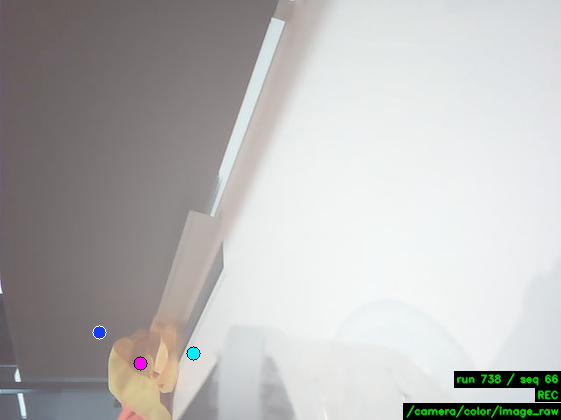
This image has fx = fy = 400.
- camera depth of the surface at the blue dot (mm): 920
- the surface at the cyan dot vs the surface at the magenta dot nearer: surface at the cyan dot
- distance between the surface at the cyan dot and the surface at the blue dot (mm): 353
